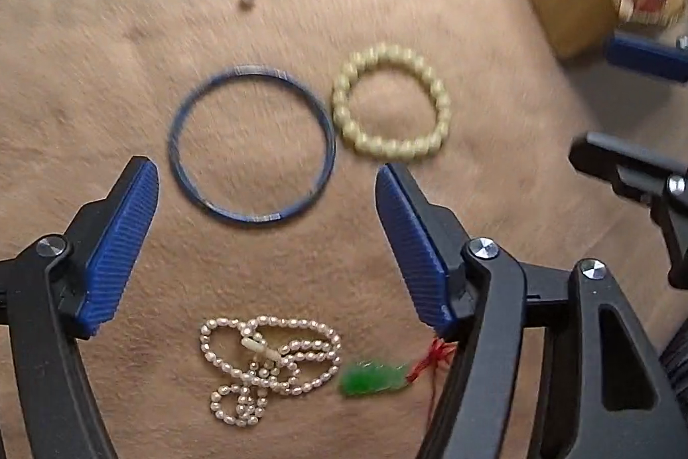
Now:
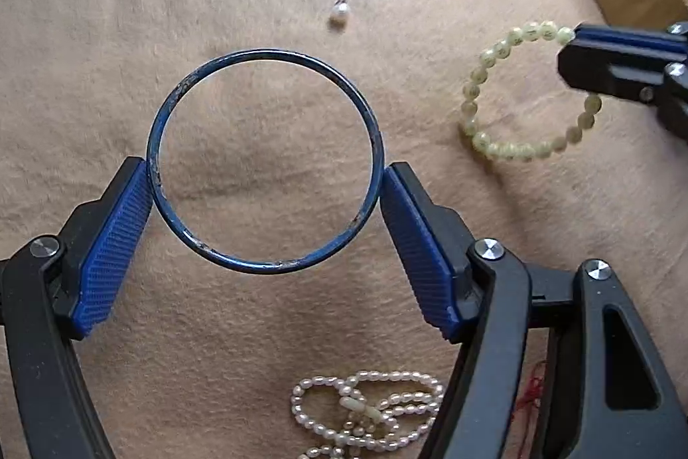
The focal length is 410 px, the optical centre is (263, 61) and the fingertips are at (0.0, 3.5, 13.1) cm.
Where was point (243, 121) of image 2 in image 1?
[157, 91]
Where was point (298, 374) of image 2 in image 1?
[205, 315]
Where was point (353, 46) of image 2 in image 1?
[258, 25]
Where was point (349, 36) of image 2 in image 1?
[256, 16]
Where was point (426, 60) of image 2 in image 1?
[327, 38]
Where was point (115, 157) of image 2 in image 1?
[50, 124]
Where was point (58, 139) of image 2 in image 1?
[6, 111]
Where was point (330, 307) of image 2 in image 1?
[230, 255]
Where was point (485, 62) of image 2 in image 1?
[386, 39]
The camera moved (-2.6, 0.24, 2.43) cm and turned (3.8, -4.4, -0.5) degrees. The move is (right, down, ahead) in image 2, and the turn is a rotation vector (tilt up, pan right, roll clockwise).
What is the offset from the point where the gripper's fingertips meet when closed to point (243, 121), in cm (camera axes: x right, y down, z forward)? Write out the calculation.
In image 1: (157, 91)
Lens distortion: small
Corrected for the turn = (157, 91) rotated by (-3.8, 4.4, 0.5) degrees = (189, 117)
Disparity in x = 189 - 243 = -54 px
Pixels from centre = 189 - 263 = -74 px
Depth = (focal length * move right - pixels from centre * move ahead) / disparity = (410 * (-2.6) - (-74) * 2.43) / (-54) = (-1066 - (-179.82)) / (-54) = -886.18 / (-54) = 16.4 cm
Right of the camera = (x - centre x) * depth / focal length = (243 - 263) * 16.4 / 410 = -0.8 cm
Down from the camera = (y - centre y) * depth / focal length = (121 - 61) * 16.4 / 410 = 2.4 cm
From the fingertips = (right, down, depth) - fingertips = (-0.8, 2.4, 16.4) - (0.0, 3.5, 13.1) = (-0.8, -1.1, 3.3) cm
Between the fingers? no
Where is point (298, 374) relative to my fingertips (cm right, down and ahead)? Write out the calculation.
In image 1: (205, 315)
Lens distortion: too large to triangulate
Depth ≈ 11.1 cm
Right of the camera ≈ 1.2 cm
Down from the camera ≈ 10.8 cm
From the fingertips = (right, down, depth) - fingertips = (1.2, 10.8, 11.1) - (0.0, 3.5, 13.1) = (1.2, 7.3, -2.0) cm
Between the fingers? no
